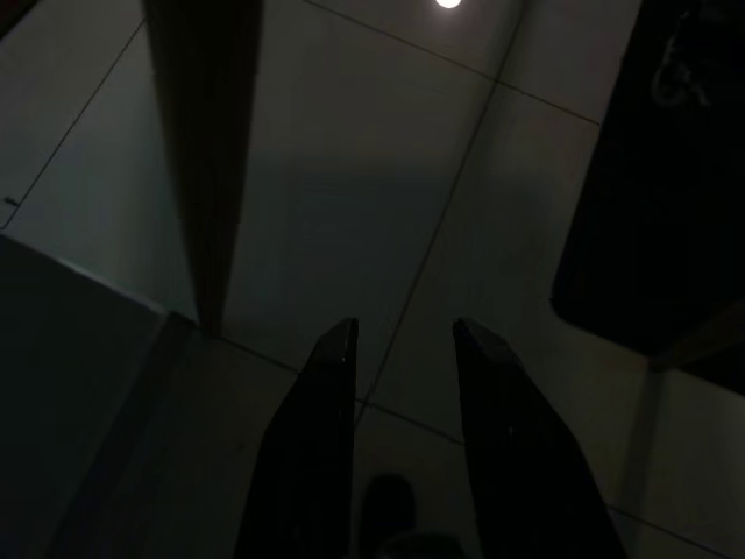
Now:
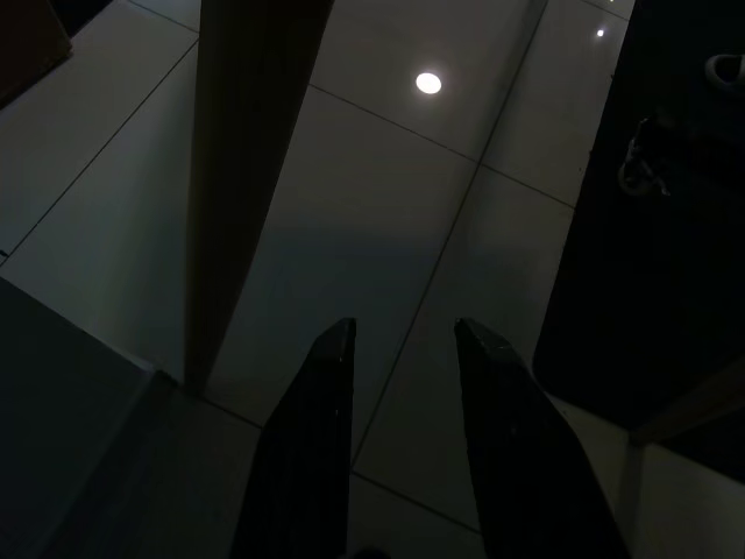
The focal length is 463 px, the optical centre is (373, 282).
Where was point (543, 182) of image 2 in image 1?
[566, 97]
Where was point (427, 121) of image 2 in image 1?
[439, 35]
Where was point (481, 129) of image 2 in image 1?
[498, 41]
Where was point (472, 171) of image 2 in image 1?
[488, 90]
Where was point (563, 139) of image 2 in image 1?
[591, 46]
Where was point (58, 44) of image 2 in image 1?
out of view
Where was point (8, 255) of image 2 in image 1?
[18, 205]
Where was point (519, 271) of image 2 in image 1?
[539, 197]
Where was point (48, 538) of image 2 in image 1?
[86, 469]
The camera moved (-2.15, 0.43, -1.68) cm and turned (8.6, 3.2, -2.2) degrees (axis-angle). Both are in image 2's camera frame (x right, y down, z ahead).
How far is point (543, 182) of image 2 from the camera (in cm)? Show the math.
Same point in image 1: (566, 97)
Lens distortion: small
Corrected for the turn = (566, 97) rotated by (-8.6, -3.2, 2.2) degrees = (534, 183)
Parallax in x = 534 - 543 = -9 px, too small to triangulate
Estimated depth: about 87.2 cm
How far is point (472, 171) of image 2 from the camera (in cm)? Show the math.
Same point in image 1: (488, 90)
Lens distortion: small
Corrected for the turn = (488, 90) rotated by (-8.6, -3.2, 2.2) degrees = (462, 173)
Parallax in x = 462 - 472 = -10 px
Pixels from centre = 462 - 373 = 89 px
Depth = (focal length * move right - pixels from centre * move ahead) / parallax = (463 * (-2.15) - 89 * (-1.68)) / (-10) = (-995.45 - (-149.52)) / (-10) = -845.93 / (-10) = 84.6 cm
